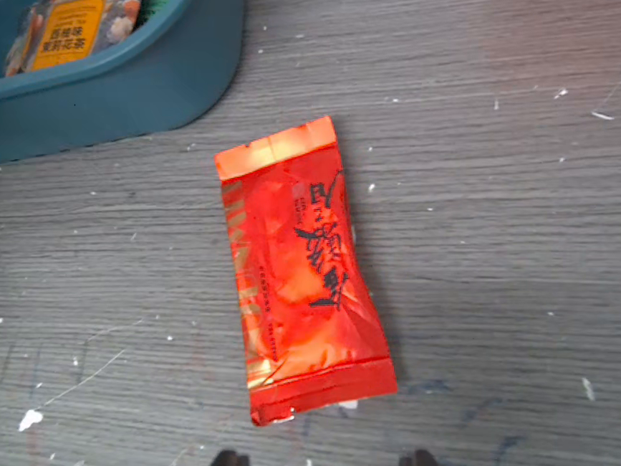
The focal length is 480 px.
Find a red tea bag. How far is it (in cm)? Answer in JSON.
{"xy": [301, 269], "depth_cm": 18.2}
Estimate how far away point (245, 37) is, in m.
0.253
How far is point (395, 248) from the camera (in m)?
0.189
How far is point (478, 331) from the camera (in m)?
0.170
